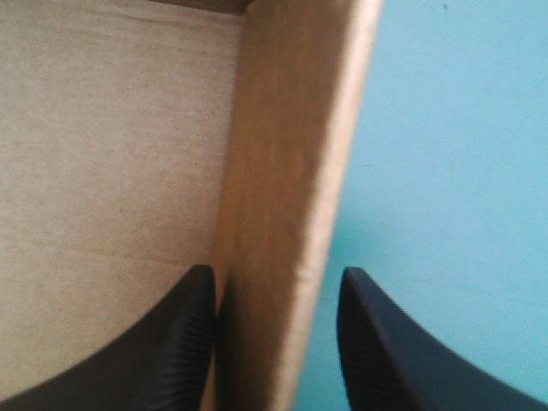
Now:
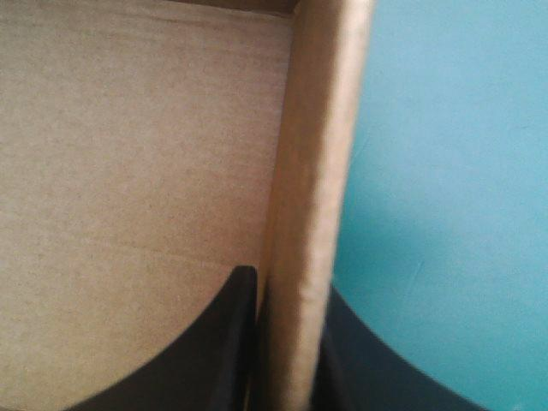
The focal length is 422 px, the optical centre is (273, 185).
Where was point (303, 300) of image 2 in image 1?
moved
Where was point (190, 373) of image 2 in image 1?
on the gripper
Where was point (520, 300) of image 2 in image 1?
hidden
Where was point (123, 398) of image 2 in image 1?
on the gripper
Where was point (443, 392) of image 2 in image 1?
on the gripper
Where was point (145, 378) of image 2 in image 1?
on the gripper
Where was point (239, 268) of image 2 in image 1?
on the gripper
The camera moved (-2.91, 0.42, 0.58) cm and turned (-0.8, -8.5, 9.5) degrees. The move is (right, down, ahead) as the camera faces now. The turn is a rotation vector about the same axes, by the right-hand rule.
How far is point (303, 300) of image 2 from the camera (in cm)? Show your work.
Match in image 1: it moved, so can't triangulate
Depth by eye ≈ 7.0 cm
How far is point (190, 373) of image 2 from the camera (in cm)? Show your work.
Match in image 1: it moves with the camera, so can't triangulate
Depth by eye ≈ 6.9 cm
